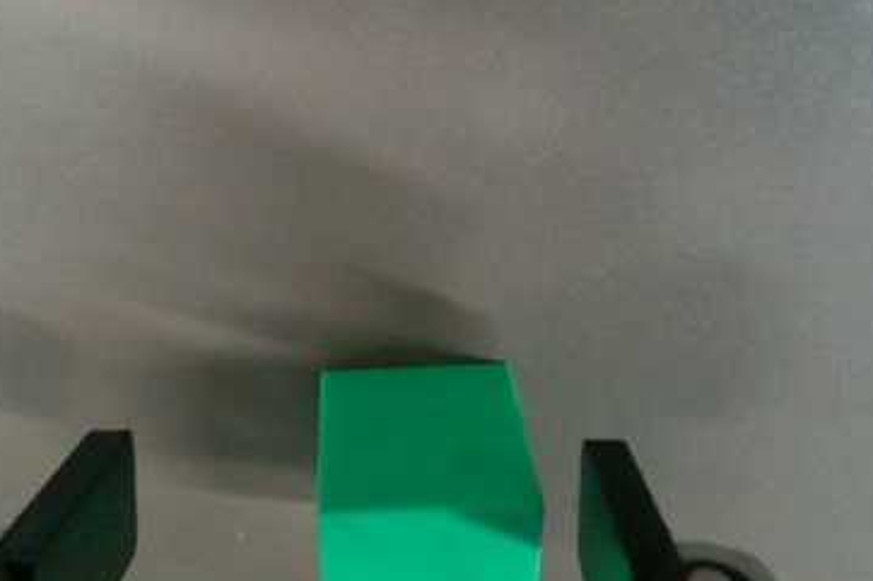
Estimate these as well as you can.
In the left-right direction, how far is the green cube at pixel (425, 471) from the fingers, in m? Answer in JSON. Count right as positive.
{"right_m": 0.012}
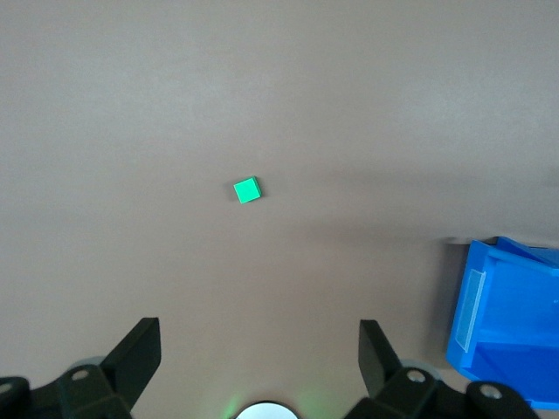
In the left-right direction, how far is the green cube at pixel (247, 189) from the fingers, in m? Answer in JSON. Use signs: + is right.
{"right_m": -0.049}
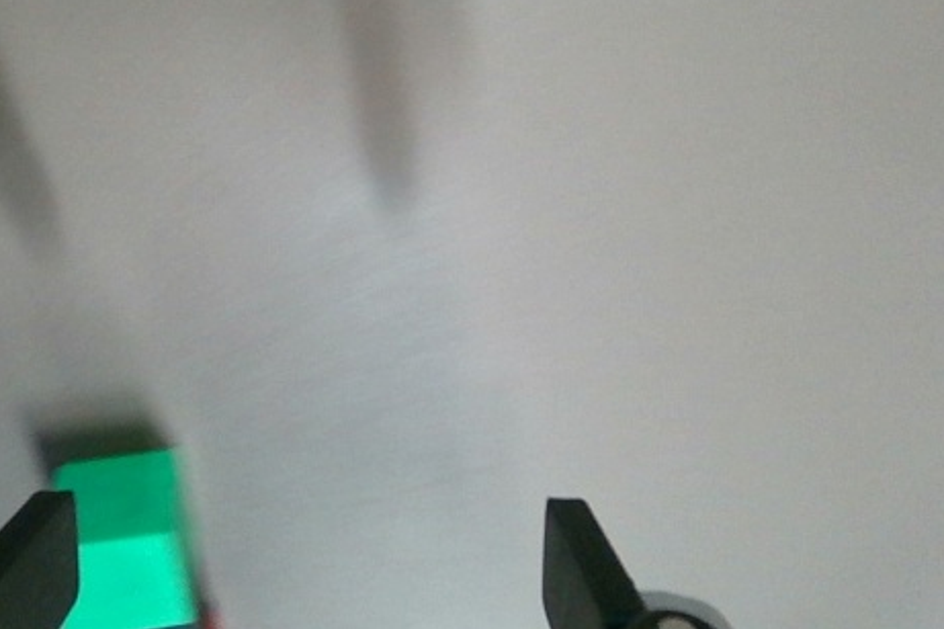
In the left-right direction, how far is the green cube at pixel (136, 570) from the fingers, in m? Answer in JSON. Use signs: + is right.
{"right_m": -0.049}
